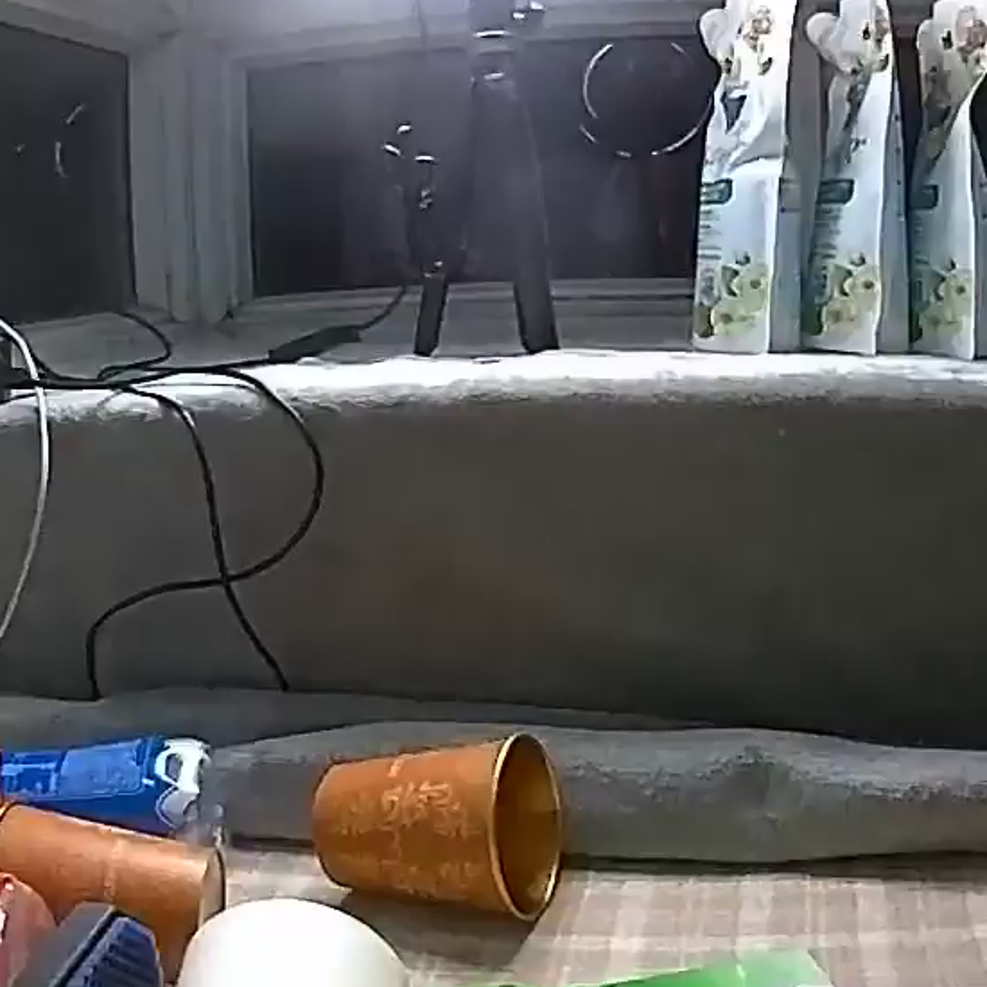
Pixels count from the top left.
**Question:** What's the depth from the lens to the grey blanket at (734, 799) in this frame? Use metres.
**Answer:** Depth: 0.454 m.

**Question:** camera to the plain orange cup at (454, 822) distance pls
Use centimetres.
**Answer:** Estimated at 40.3 cm.

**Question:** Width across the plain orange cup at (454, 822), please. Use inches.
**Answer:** Approximately 2.3 in.

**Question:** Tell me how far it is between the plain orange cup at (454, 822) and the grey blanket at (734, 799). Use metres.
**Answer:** Roughly 0.121 m.

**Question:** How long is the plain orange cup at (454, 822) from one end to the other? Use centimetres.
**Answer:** around 10.0 cm

